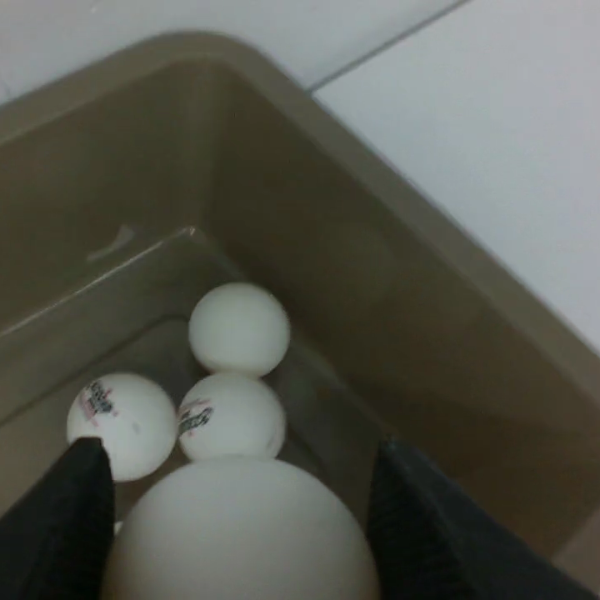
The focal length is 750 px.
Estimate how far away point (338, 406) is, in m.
0.323
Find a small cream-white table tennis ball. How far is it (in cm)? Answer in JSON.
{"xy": [240, 532], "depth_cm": 9.6}
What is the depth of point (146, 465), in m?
0.271
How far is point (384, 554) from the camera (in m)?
0.106
